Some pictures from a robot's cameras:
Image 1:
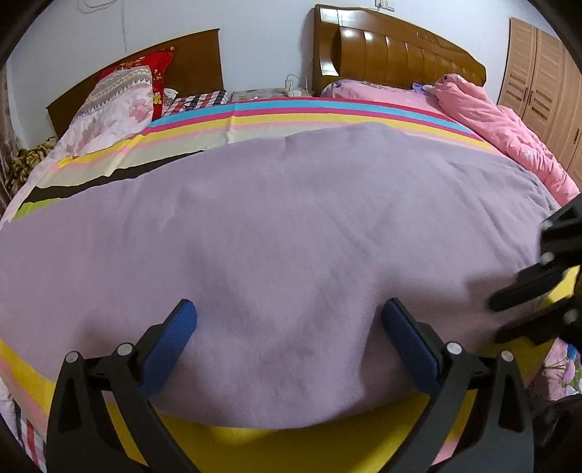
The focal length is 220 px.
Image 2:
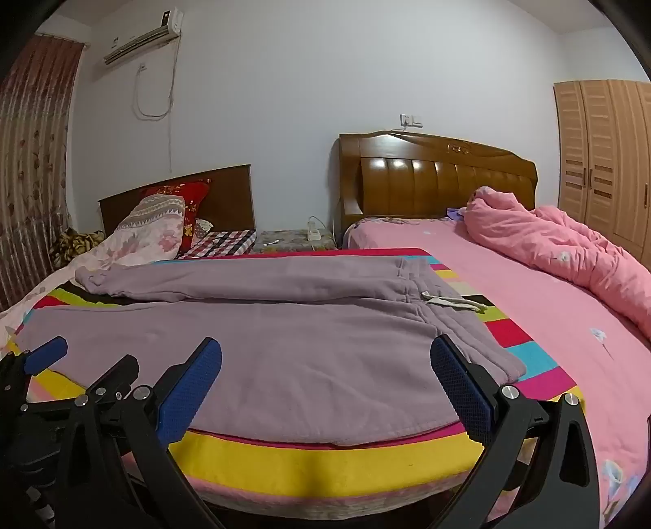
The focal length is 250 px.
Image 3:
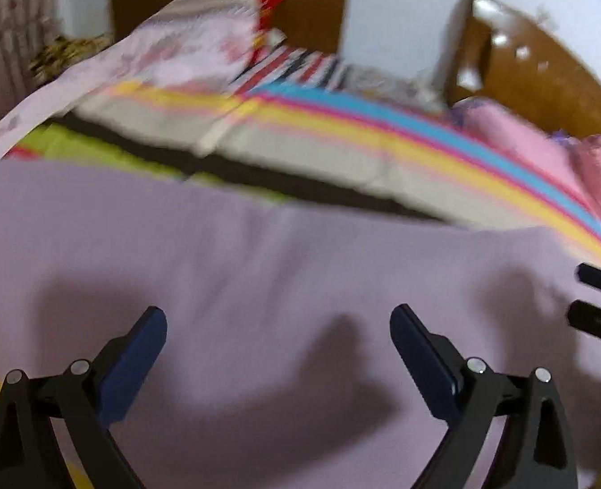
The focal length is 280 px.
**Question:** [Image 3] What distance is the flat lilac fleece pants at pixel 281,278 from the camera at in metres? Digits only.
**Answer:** 0.15

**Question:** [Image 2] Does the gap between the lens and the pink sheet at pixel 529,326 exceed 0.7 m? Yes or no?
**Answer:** No

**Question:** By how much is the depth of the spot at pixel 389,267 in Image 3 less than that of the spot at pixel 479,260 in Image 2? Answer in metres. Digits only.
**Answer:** 0.64

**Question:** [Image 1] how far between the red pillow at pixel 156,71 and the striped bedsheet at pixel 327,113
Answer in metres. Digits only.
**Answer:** 1.18

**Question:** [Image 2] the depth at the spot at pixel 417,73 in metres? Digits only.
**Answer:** 1.35

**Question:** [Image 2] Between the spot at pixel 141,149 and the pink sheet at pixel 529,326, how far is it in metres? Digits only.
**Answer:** 2.37

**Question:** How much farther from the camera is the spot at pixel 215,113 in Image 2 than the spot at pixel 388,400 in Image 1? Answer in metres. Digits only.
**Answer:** 1.29

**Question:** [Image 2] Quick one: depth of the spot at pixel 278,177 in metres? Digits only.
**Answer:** 1.58

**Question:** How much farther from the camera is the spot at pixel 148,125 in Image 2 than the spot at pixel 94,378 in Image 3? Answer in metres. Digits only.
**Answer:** 1.25

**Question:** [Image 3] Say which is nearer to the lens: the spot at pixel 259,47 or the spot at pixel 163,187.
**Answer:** spot at pixel 163,187

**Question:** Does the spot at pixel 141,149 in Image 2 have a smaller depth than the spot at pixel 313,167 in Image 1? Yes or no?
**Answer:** No

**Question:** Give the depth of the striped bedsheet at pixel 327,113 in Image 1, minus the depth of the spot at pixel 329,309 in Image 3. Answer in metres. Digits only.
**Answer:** 0.19

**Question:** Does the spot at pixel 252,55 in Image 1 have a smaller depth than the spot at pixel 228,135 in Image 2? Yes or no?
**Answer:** Yes

